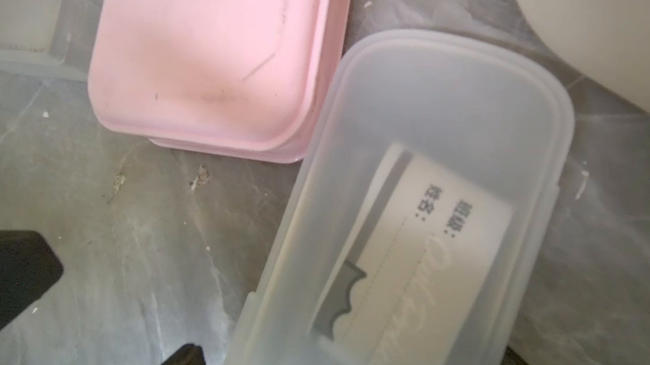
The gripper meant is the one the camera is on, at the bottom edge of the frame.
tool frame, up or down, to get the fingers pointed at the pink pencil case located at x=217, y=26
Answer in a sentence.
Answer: In the end effector's frame, pointing straight at the pink pencil case located at x=217, y=26 requires the gripper to move up.
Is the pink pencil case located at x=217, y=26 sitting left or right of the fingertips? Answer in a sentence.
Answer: To center on the pink pencil case located at x=217, y=26, the arm must translate left.
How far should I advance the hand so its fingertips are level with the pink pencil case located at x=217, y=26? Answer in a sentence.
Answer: The pink pencil case located at x=217, y=26 lies ahead of the gripper tips, along the gripper axis, by 5.3 centimeters.
